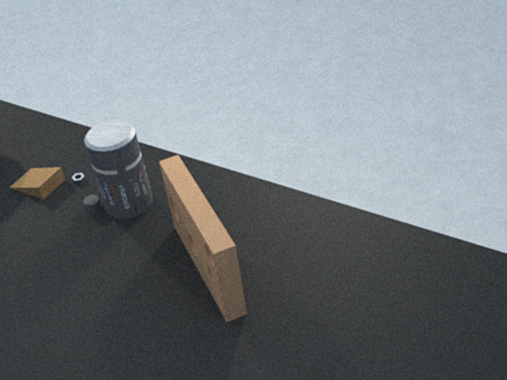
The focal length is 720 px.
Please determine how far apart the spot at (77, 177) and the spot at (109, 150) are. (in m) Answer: 0.18
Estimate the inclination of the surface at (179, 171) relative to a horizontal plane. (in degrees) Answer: 0
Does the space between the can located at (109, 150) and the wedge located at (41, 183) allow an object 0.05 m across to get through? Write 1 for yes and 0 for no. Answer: 1
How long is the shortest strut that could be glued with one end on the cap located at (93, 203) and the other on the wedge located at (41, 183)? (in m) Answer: 0.07
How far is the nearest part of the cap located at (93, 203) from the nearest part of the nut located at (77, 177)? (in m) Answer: 0.05
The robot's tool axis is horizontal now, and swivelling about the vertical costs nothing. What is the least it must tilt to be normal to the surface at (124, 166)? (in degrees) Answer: 0
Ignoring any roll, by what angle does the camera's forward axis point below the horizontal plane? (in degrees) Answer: 40
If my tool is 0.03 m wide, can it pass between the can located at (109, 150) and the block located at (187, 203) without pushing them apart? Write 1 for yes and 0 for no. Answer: 1
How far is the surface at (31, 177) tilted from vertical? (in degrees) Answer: 72
